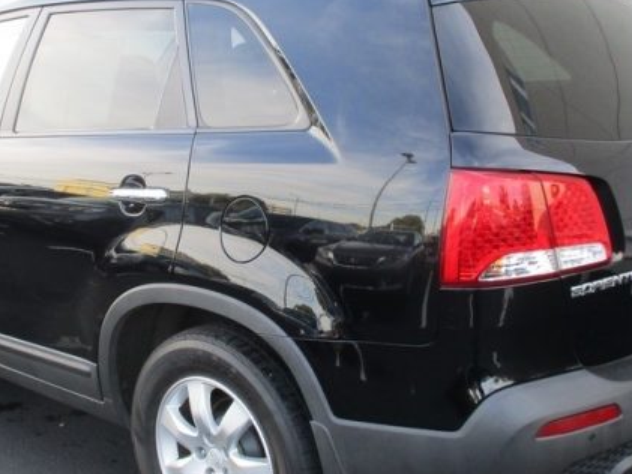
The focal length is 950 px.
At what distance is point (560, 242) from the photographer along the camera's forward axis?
2480mm

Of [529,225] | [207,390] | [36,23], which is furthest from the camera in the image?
[36,23]

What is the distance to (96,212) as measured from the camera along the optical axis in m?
3.19

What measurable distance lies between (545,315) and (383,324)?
41 centimetres

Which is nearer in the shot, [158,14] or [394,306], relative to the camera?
[394,306]

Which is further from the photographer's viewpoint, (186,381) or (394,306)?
(186,381)

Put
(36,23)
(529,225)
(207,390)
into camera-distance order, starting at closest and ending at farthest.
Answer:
(529,225)
(207,390)
(36,23)

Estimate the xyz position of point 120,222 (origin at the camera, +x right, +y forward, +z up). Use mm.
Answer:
(-649, 3117, 47)

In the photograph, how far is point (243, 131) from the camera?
2905mm

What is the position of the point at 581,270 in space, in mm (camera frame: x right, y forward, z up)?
(680, 2512, -87)

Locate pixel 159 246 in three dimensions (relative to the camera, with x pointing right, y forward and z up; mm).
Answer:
(-496, 2989, -31)

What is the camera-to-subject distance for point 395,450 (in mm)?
2569

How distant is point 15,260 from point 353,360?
1576mm

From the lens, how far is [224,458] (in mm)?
2958

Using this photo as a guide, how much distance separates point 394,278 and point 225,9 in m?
1.11

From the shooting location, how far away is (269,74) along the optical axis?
2902 mm

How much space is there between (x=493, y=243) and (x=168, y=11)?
58.3 inches

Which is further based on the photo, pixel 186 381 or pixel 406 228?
pixel 186 381

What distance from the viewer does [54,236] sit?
3342mm

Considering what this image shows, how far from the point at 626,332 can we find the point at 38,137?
2.16 meters

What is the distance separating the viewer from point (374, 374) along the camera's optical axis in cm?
257

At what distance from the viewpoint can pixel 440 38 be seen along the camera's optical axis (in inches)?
102

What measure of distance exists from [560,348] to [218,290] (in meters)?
0.99
